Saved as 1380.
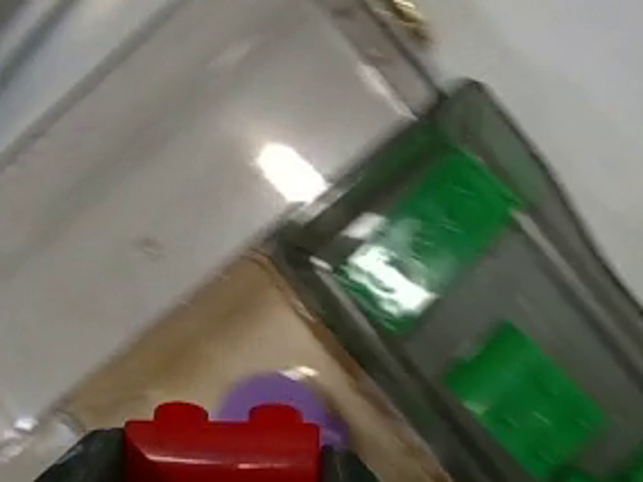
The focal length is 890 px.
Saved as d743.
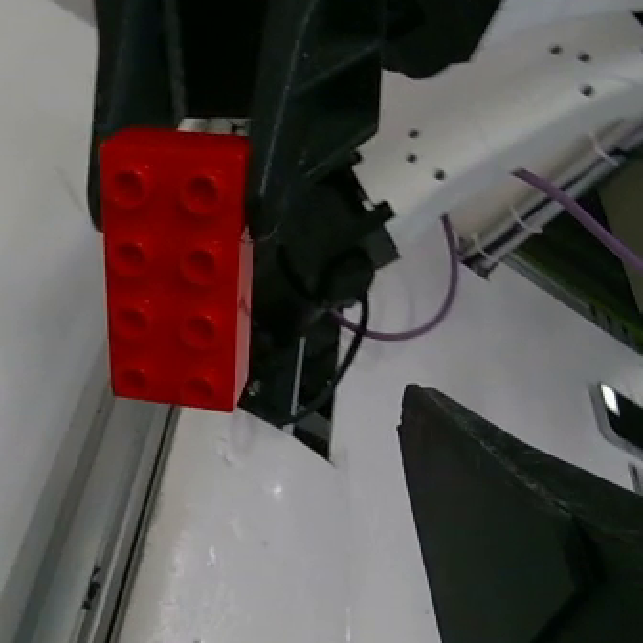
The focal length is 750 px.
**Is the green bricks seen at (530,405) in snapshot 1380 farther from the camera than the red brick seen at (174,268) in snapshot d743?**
Yes.

